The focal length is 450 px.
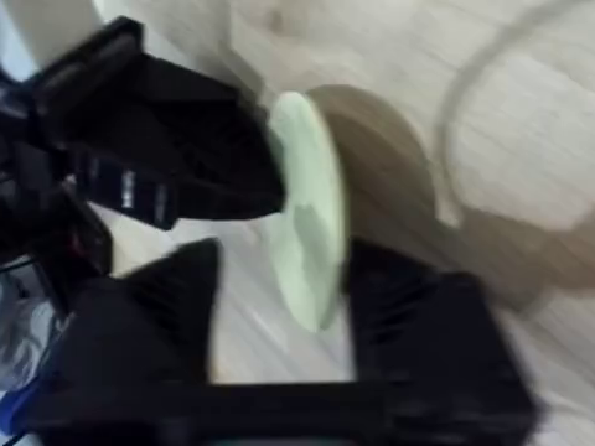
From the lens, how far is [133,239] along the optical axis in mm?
440

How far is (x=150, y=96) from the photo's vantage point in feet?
0.737

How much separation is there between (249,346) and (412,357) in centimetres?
24.9

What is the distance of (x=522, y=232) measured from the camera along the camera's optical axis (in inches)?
7.07

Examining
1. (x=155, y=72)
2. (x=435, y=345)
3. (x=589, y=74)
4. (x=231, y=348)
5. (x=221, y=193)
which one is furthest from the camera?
(x=231, y=348)

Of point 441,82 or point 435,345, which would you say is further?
point 441,82

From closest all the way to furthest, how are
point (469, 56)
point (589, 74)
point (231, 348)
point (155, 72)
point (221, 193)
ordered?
1. point (589, 74)
2. point (469, 56)
3. point (221, 193)
4. point (155, 72)
5. point (231, 348)

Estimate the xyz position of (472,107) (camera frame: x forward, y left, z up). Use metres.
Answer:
(0.175, -0.066, 0.044)

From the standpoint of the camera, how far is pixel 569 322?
0.589 ft

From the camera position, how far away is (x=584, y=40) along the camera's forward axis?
5.71 inches

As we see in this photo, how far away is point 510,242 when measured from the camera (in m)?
0.184

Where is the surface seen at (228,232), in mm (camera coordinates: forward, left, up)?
(319, 49, -7)

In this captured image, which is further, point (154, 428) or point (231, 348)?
point (231, 348)

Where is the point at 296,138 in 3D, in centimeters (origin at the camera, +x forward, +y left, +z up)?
(21.4, 0.0, 4.0)

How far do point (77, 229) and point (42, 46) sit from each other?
0.344 meters

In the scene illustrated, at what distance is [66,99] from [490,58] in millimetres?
169

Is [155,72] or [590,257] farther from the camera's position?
[155,72]

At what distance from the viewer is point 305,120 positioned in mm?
196

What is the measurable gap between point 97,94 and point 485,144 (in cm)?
16.8

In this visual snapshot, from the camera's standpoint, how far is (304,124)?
0.199m

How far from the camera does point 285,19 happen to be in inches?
8.70

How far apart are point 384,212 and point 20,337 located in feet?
5.169

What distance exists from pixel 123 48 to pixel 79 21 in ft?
0.075
